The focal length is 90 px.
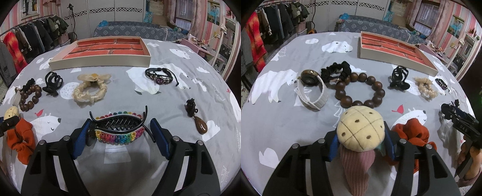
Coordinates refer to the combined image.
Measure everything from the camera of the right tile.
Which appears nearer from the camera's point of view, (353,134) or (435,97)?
(353,134)

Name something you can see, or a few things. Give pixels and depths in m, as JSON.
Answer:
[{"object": "plush toy", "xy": [360, 131], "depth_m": 0.086}, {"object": "orange scrunchie", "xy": [412, 133], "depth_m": 0.110}]

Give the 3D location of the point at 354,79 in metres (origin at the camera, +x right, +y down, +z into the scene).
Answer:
(-0.015, -0.040, 0.192)

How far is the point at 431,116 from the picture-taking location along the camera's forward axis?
17.5cm

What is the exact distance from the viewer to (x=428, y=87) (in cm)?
23.1

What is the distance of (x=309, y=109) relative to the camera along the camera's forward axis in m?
0.14

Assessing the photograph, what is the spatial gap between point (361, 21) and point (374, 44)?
4.069 ft

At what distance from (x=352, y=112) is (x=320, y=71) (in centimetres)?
14.8

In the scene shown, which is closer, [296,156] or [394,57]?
[296,156]

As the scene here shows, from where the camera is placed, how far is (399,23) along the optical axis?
8.000ft

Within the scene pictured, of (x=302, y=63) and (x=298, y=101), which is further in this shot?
(x=302, y=63)

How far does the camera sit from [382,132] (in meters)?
0.09

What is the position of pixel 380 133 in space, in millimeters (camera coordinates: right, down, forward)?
(19, 35, 90)

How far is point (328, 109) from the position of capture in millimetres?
148

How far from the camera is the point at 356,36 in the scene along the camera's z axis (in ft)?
1.27

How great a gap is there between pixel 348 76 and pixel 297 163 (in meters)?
0.17

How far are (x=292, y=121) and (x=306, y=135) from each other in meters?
0.04

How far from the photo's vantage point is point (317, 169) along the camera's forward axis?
0.138ft
